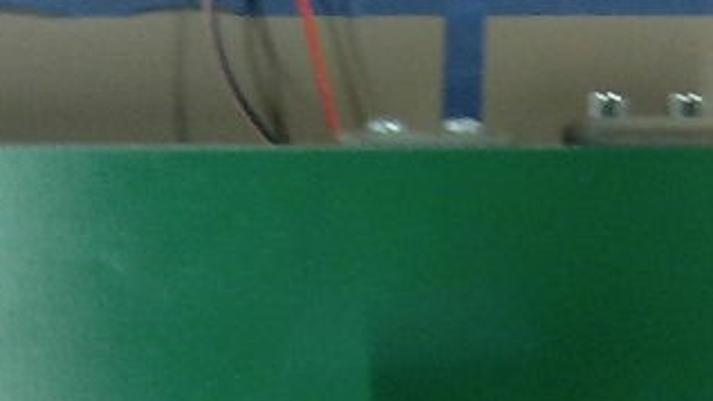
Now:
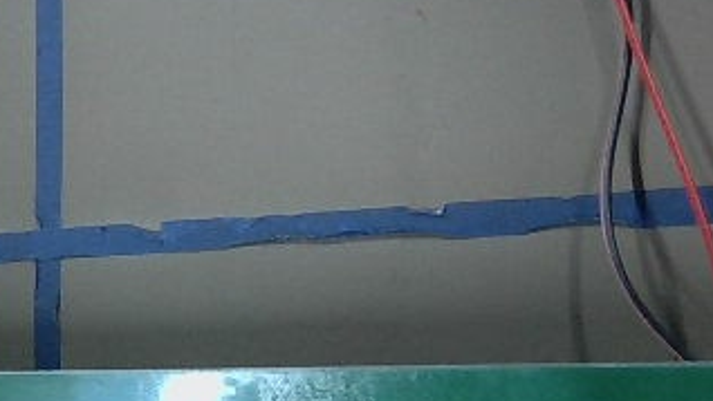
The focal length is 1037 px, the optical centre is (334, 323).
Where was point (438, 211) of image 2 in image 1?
out of view
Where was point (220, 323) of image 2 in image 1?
out of view
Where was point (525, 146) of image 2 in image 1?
out of view
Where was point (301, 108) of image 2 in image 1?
out of view
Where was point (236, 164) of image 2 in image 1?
out of view
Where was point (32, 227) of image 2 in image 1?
out of view
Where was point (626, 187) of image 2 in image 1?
out of view
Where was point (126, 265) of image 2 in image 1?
out of view
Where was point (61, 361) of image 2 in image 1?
out of view
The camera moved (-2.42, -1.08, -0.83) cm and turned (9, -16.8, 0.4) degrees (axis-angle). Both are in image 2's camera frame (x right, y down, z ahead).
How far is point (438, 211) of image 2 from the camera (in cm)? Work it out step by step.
Same point in image 1: out of view, so can't triangulate
Depth by eye ~ 28.8 cm
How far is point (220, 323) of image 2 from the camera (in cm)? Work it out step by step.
Same point in image 1: out of view, so can't triangulate
Depth by eye ~ 31.1 cm
